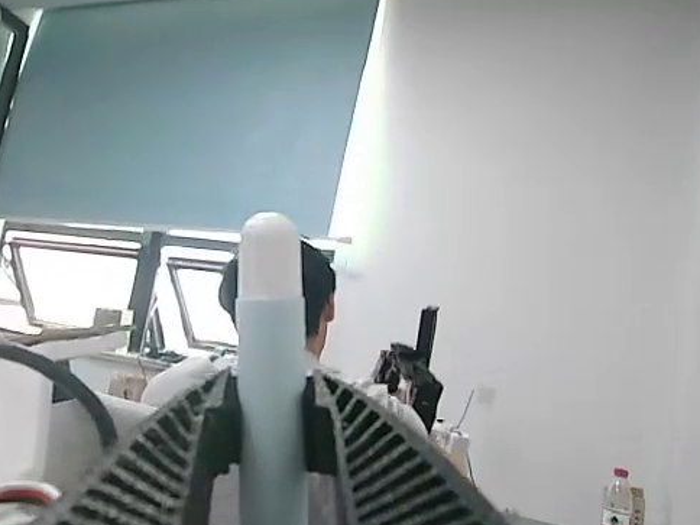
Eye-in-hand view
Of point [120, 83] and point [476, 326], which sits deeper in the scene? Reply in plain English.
Seen from the camera, of point [120, 83] and point [476, 326] the further one is point [120, 83].

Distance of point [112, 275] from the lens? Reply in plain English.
As far as I can tell, point [112, 275] is 7.7 feet from the camera.

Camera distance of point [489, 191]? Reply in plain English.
In camera coordinates, point [489, 191] has a depth of 6.3 feet.

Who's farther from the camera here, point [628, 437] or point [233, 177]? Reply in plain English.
In terms of distance to the camera, between point [628, 437] and point [233, 177] the larger belongs to point [233, 177].

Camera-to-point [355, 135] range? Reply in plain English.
The range from the camera to point [355, 135] is 7.0 feet.

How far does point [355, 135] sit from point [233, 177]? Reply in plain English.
Between point [233, 177] and point [355, 135], the distance is 1.4 feet.

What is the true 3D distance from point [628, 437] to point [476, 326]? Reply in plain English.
The distance of point [628, 437] from point [476, 326] is about 1.5 feet.

